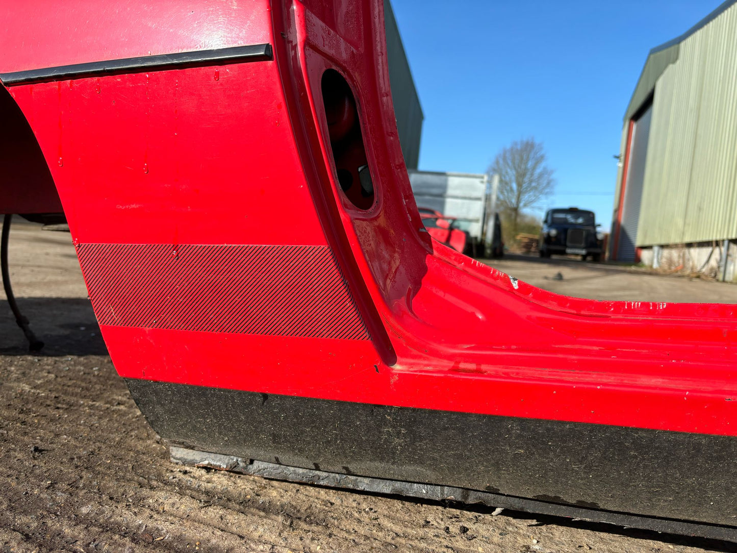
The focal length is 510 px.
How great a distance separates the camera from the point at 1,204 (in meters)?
2.33

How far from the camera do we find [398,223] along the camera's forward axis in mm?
1877

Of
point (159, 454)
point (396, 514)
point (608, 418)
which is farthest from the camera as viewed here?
point (159, 454)

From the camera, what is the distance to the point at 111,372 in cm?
264

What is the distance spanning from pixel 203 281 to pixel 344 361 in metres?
0.44

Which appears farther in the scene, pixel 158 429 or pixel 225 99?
pixel 158 429

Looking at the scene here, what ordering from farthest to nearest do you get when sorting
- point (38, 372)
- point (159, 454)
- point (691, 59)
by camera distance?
point (691, 59) > point (38, 372) > point (159, 454)

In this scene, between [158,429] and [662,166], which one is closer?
[158,429]

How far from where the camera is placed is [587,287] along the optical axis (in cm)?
855

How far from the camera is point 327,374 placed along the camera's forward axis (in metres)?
1.34

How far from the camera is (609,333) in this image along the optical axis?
167 centimetres

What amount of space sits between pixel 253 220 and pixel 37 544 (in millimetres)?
944

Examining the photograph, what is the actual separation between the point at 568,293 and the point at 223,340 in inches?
270

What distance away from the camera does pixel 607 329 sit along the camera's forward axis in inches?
66.4

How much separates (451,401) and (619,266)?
17610 millimetres

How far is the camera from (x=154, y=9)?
129cm

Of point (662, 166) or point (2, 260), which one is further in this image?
point (662, 166)

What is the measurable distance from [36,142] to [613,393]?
2.49m

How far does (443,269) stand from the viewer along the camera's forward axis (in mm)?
1845

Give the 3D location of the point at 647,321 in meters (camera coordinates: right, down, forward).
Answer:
(0.94, 0.15, 1.72)

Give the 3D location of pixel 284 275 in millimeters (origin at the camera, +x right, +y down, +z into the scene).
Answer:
(-216, -2, 1313)

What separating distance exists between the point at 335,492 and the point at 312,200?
0.91 m

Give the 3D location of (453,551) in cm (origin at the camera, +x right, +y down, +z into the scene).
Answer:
(22, 71, 131)
